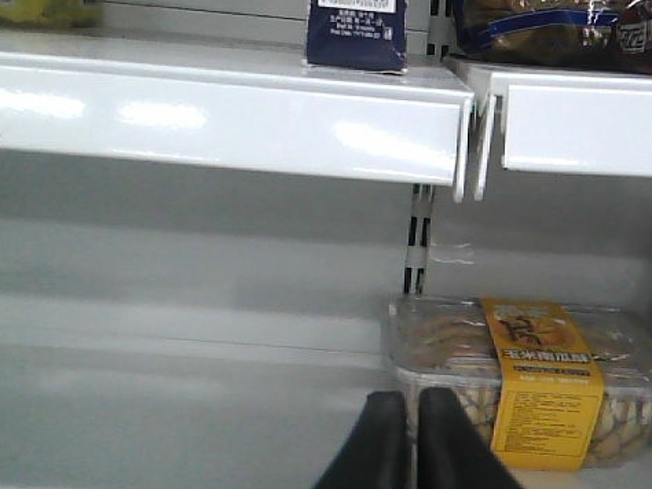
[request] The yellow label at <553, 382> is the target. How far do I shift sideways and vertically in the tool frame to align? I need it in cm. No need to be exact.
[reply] The gripper should go 11 cm to the right and 18 cm down.
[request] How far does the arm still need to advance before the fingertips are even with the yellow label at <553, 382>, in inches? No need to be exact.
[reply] Looks like 13 in.
